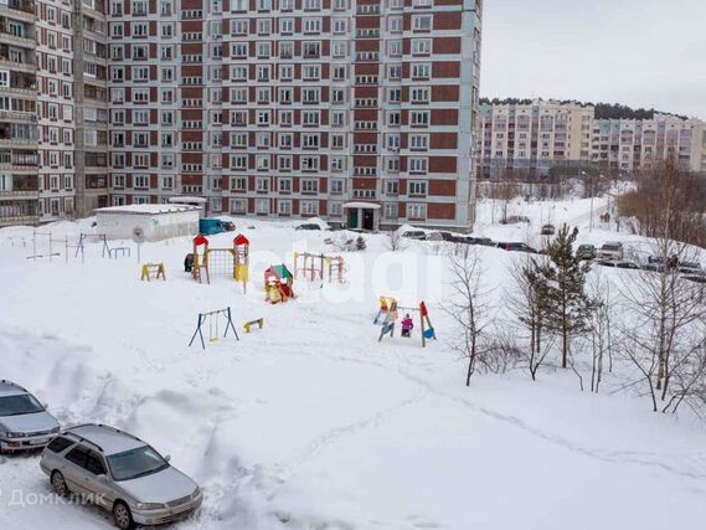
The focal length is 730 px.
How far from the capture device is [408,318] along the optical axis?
26.6m

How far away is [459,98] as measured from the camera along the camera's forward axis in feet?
210

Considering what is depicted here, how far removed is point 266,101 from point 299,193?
9361 millimetres

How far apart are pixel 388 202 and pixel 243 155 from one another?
15355mm

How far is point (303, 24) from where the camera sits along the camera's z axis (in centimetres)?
6850

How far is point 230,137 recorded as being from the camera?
71751 millimetres

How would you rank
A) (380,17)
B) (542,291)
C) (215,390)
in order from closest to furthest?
1. (215,390)
2. (542,291)
3. (380,17)

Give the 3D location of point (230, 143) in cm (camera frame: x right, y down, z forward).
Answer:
(-1209, -1197, 7188)

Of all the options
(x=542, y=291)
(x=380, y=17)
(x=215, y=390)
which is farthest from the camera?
(x=380, y=17)

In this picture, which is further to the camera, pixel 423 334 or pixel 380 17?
pixel 380 17

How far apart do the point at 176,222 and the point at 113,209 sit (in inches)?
180

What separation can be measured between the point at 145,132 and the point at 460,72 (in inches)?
1283

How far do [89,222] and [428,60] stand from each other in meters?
33.3

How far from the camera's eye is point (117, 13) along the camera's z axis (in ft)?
241

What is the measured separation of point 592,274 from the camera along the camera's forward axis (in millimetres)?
38457

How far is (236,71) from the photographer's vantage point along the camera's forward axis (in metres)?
70.5

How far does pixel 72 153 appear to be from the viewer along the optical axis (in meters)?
70.3

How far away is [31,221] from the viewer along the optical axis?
62.6 metres

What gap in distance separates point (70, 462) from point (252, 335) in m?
11.0

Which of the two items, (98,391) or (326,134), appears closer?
(98,391)

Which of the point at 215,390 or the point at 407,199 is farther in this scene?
the point at 407,199

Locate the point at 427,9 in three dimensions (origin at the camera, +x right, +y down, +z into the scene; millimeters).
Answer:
(6478, -22261, 63893)

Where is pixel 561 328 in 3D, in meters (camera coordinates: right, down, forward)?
(6.51, 1.98, 22.98)
